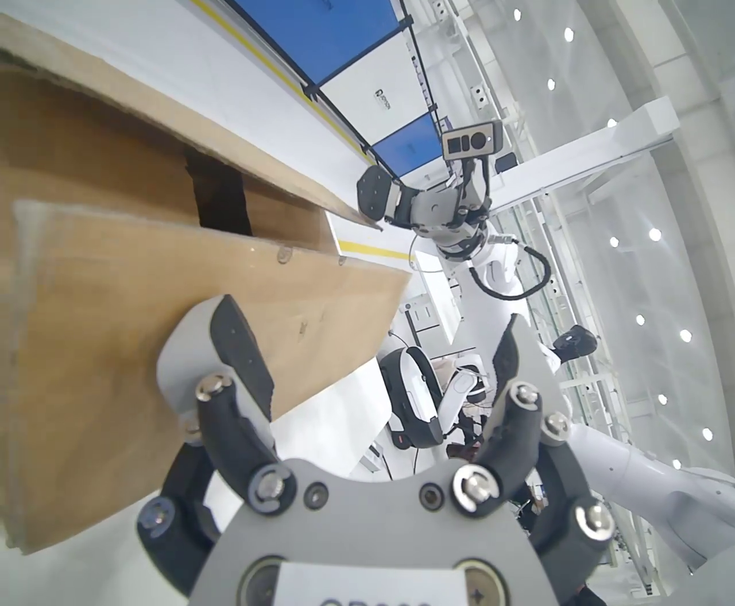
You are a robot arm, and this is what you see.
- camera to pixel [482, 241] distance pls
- about 0.34 metres
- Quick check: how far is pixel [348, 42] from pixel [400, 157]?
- about 2.28 metres
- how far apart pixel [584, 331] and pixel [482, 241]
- about 1.75 metres
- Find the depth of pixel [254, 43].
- about 2.00 metres
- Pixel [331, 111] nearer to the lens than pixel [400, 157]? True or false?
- true
